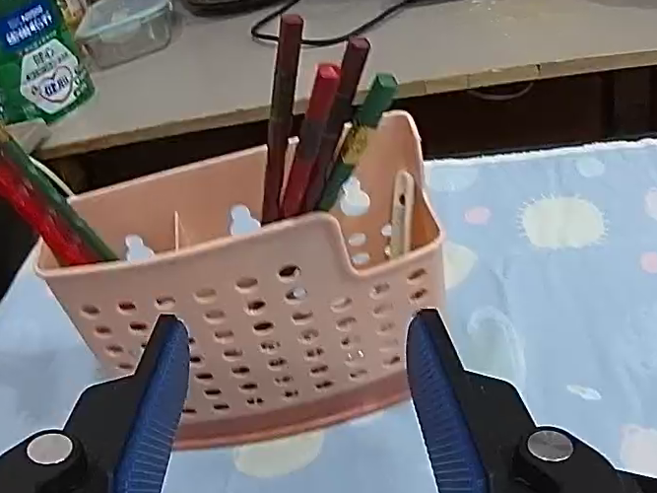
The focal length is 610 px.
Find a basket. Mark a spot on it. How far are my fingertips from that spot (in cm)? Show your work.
Where the fingertips would meet: pixel (303, 348), depth ≈ 12.9 cm
Basket: pixel (295, 311), depth ≈ 27.6 cm
Ahead = object depth − fingertip depth = 27.6 − 12.9 = 14.7 cm
Right of the fingertips ≈ -0.2 cm
Down from the fingertips ≈ 2.4 cm
Distance = √(ahead² + right² + down²) = √(14.7² + (-0.2)² + 2.4²) = 14.9 cm
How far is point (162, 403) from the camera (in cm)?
9.9
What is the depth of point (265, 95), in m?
0.642
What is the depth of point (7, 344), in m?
0.430
